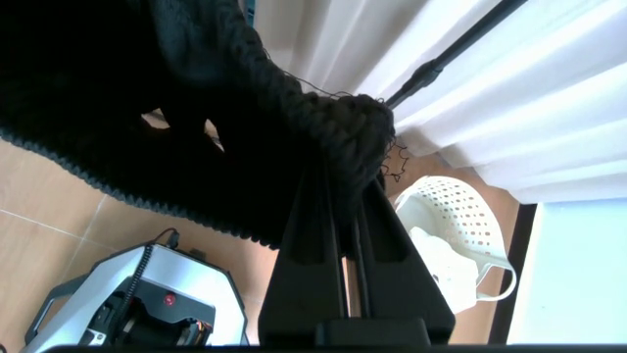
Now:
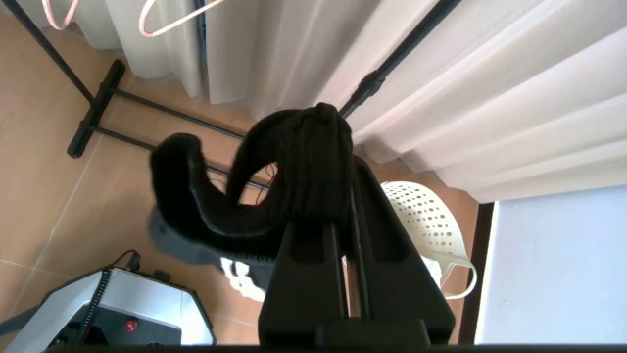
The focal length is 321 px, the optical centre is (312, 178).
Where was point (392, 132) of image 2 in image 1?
[433, 125]
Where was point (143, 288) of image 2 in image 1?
[181, 265]
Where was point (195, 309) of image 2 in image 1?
[229, 289]
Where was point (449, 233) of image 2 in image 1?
[487, 233]
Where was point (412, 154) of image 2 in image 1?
[453, 149]
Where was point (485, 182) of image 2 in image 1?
[528, 183]
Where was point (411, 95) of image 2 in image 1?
[461, 87]
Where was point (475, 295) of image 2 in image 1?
[512, 298]
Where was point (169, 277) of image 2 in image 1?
[205, 257]
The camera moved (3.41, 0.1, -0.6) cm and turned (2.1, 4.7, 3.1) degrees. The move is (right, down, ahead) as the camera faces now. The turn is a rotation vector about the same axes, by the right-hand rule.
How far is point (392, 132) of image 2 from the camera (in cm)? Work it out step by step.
In image 1: (433, 125)
Lens distortion: small
With the camera's turn undone = (433, 125) rotated by (-2.1, -4.7, -3.1) degrees = (401, 133)
Parallax in x = 401 - 392 = 9 px, too small to triangulate
Depth by eye: about 121.1 cm
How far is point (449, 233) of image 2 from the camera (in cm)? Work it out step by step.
In image 1: (487, 233)
Lens distortion: small
With the camera's turn undone = (487, 233) rotated by (-2.1, -4.7, -3.1) degrees = (458, 234)
Parallax in x = 458 - 449 = 9 px, too small to triangulate
Depth by eye: about 116.9 cm
